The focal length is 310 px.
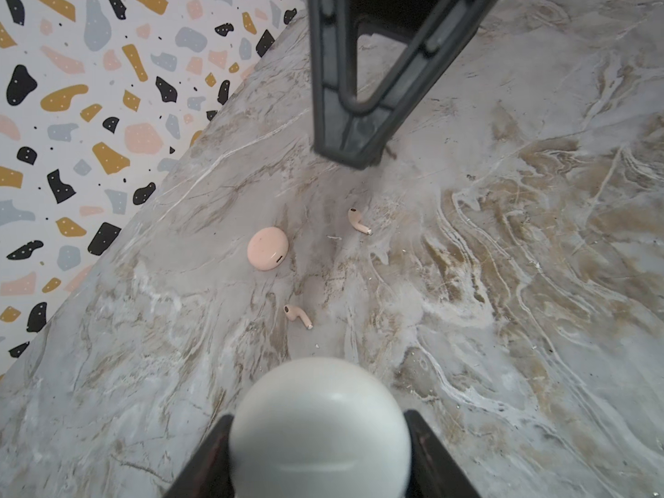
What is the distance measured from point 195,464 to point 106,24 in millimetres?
620

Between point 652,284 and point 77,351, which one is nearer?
point 652,284

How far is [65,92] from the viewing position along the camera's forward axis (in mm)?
441

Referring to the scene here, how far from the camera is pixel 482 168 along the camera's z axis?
311 millimetres

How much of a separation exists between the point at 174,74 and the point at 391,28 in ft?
1.808

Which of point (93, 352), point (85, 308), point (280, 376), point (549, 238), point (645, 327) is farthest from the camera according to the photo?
point (85, 308)

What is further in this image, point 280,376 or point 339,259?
point 339,259

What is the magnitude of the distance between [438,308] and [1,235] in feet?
1.925

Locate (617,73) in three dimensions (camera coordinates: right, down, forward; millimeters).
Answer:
(270, -155, 312)

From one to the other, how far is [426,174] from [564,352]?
0.191 meters

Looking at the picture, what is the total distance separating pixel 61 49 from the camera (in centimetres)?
42.8

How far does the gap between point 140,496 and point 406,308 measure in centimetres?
28.6

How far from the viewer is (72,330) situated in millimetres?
425

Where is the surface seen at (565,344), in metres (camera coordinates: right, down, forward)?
(0.157, 0.061, 0.214)

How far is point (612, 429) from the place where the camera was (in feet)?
0.606

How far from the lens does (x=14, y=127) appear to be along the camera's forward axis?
1.334 ft

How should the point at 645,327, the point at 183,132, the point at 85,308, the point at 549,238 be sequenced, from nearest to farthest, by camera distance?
the point at 645,327
the point at 549,238
the point at 85,308
the point at 183,132

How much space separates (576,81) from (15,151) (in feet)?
2.266

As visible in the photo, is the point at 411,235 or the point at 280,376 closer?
the point at 280,376

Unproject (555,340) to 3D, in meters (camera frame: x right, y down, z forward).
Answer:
(0.153, 0.059, 0.217)

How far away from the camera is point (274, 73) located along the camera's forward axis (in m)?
0.598

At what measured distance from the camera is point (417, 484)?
0.080m

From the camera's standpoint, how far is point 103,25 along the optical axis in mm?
459
